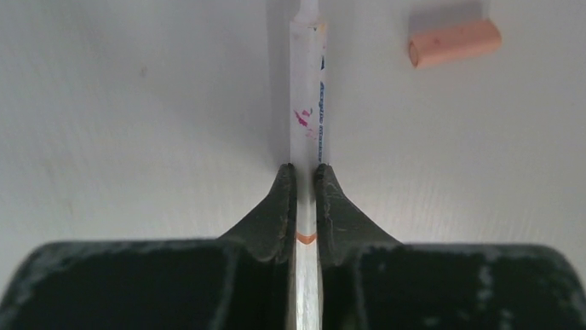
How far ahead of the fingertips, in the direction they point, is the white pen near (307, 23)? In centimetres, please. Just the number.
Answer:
2.2
